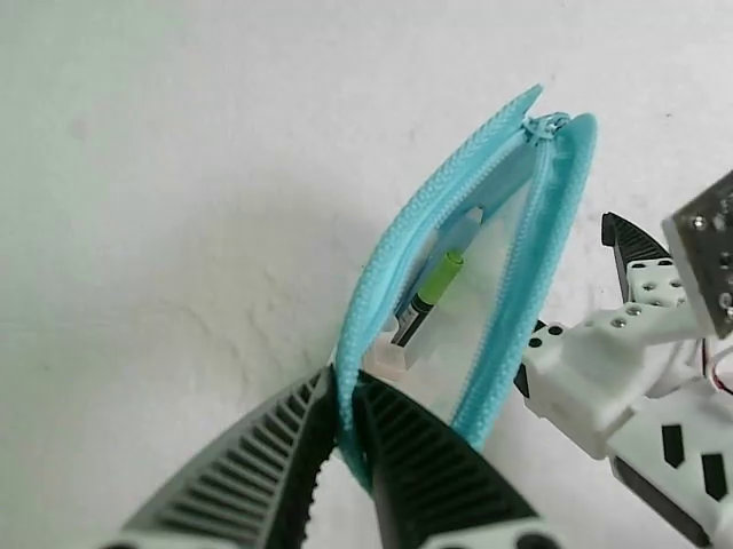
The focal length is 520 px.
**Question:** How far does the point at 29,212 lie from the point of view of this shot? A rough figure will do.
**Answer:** I'd say 37 centimetres.

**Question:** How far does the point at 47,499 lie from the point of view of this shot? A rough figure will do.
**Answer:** I'd say 31 centimetres.

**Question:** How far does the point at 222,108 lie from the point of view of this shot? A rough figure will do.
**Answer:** I'd say 39 centimetres.

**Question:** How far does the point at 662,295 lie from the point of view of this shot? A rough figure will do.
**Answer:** I'd say 19 centimetres.

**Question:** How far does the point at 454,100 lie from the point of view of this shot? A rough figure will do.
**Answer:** I'd say 38 centimetres.

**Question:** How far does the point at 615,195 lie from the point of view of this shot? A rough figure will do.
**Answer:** I'd say 35 centimetres.

